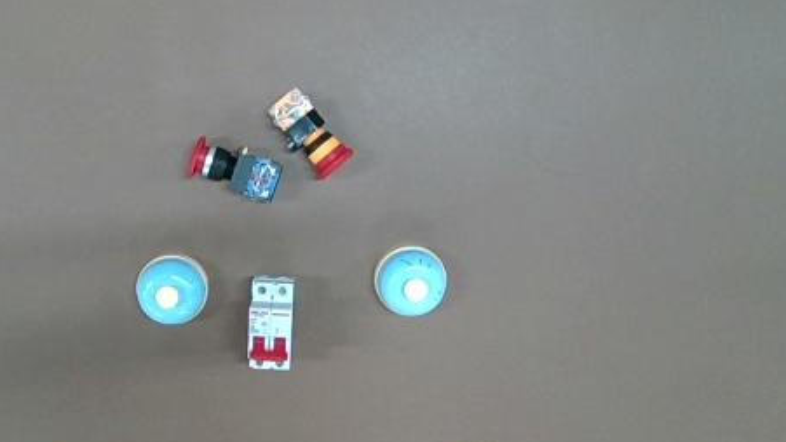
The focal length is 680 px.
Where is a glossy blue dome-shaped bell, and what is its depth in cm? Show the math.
Pixel: (173, 286)
Edge pixels: (136, 289), (208, 289)
Apparent span = 208 - 136 = 72 px
Actual span ~ 6.2 cm
Depth = focal length * actual span / apparent span = 680 * 6.2 / 72 = 58.6 cm
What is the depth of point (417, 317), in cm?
62.2
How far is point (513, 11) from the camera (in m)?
0.589
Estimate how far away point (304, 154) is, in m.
0.605
